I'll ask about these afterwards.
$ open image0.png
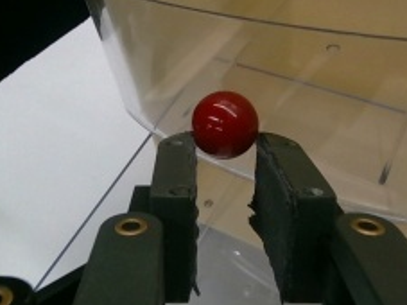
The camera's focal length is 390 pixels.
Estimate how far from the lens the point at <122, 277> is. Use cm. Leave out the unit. 5.7
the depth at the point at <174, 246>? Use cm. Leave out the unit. 7.6
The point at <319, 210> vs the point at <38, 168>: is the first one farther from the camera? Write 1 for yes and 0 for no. 0
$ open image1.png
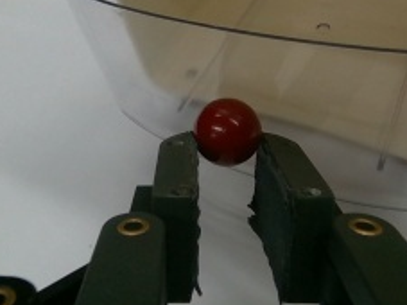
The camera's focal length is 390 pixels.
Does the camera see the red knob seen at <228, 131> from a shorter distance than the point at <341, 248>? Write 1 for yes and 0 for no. 0
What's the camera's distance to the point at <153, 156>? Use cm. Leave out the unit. 17.4
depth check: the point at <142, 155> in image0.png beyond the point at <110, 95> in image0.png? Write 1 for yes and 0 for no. 0
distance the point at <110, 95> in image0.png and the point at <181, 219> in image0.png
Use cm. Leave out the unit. 28.6
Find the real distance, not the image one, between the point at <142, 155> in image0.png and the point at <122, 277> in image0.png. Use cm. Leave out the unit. 23.3
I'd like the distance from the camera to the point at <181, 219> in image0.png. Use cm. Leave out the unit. 7.4
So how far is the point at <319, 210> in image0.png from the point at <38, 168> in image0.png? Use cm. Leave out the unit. 26.6
